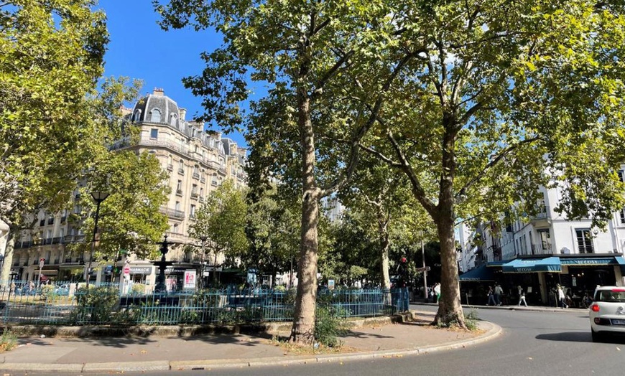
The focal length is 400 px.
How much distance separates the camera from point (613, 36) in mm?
10336

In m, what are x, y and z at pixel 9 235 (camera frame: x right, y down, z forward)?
(-16.91, 2.67, 22.22)

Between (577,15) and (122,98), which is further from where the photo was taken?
(122,98)

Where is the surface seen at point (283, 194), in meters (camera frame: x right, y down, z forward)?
(-1.25, 0.29, 17.09)

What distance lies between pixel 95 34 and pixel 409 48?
13.7 m

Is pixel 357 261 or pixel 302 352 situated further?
pixel 357 261

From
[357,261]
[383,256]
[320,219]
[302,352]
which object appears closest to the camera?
[302,352]

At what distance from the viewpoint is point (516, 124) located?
11.8 metres

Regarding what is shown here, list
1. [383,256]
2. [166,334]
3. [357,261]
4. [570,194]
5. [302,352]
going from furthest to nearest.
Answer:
[357,261]
[383,256]
[570,194]
[166,334]
[302,352]

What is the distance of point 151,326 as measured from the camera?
449 inches

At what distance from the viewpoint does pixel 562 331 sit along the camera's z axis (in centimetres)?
1414

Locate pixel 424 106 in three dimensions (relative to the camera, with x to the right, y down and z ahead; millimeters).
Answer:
(3950, -2865, 13977)

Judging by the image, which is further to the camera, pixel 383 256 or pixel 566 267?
pixel 566 267

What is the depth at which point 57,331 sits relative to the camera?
36.3 feet

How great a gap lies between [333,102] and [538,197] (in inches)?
355

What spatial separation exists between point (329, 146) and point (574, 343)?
998cm

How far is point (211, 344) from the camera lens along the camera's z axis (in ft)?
33.4

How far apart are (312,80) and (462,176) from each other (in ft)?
36.7

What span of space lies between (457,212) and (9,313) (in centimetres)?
1974

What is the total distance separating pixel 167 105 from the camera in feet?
167

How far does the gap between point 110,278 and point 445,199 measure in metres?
42.4

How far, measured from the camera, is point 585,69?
9602 mm

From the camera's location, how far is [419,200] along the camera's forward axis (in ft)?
49.0
